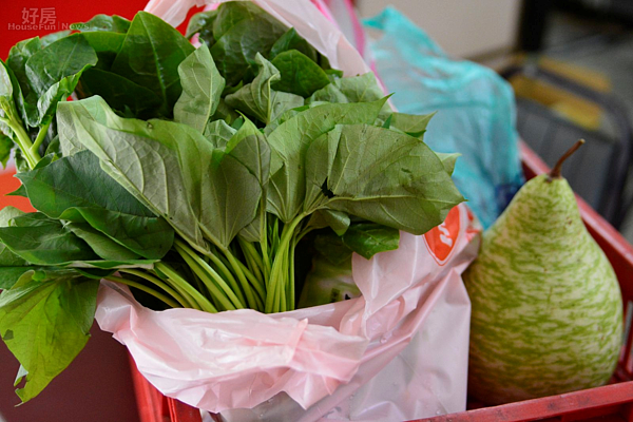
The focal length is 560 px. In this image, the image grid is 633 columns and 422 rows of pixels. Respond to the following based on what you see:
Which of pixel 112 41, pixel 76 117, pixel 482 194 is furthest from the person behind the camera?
pixel 482 194

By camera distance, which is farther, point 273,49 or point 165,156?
point 273,49

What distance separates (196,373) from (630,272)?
0.56 metres

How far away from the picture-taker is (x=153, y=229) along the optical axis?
0.40 metres

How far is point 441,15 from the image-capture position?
230cm

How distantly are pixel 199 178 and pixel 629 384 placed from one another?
427 millimetres

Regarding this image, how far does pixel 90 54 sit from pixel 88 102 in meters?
0.11

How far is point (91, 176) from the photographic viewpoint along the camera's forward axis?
1.30ft

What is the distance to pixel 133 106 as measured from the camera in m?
0.52

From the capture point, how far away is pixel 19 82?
0.48 m

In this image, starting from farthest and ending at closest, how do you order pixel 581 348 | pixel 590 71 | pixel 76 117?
pixel 590 71 → pixel 581 348 → pixel 76 117

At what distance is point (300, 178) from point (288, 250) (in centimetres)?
7

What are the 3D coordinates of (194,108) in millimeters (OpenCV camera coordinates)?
(-97, -82, 441)

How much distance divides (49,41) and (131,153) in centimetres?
22

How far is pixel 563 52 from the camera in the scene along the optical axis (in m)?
2.59

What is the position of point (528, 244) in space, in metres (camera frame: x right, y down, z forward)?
(0.22, 0.03, 0.58)

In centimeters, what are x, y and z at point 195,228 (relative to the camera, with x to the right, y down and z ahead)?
(-9, 1, 41)

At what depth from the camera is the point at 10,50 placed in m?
0.51

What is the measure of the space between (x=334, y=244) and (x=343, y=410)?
15 centimetres

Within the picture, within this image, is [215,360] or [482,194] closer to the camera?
[215,360]

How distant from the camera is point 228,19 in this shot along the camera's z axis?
55 cm

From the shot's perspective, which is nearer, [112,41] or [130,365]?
[112,41]

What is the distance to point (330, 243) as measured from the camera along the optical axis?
0.51 m
